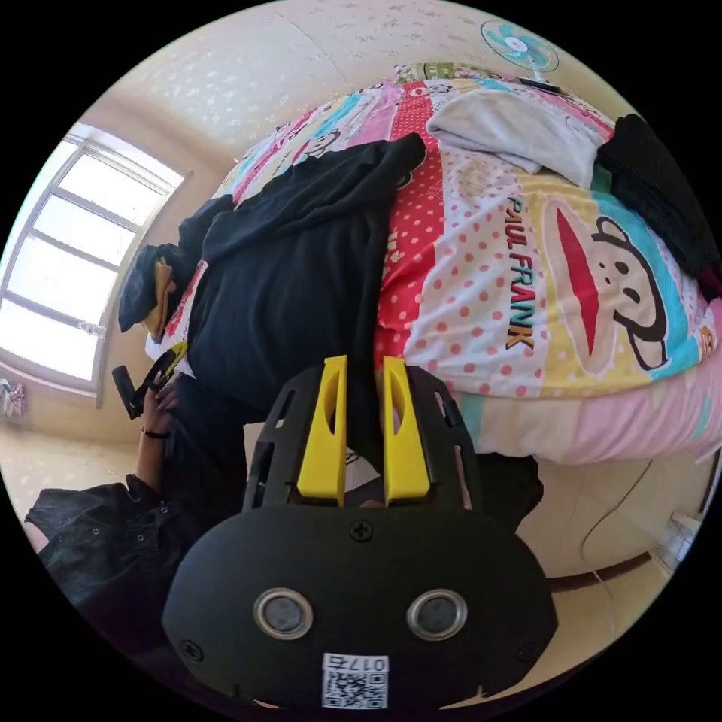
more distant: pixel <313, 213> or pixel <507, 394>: pixel <313, 213>
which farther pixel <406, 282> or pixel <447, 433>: pixel <406, 282>
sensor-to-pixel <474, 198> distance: 17.6 cm
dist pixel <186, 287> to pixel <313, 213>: 61.2 cm
